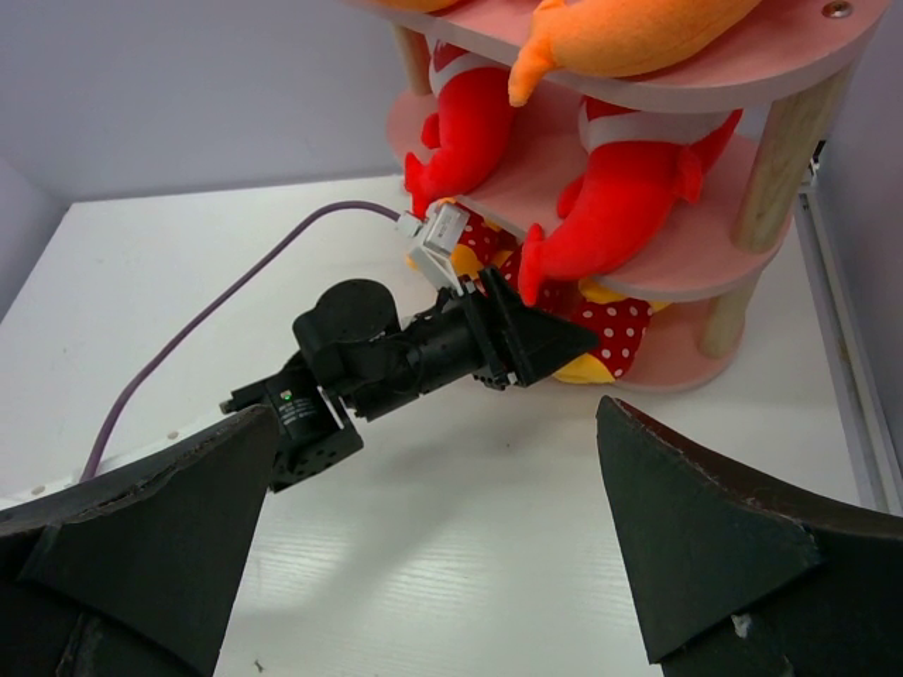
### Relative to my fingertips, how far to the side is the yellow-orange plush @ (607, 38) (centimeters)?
right 7.3 cm

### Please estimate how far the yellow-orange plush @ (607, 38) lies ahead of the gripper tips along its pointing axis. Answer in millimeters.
177 mm

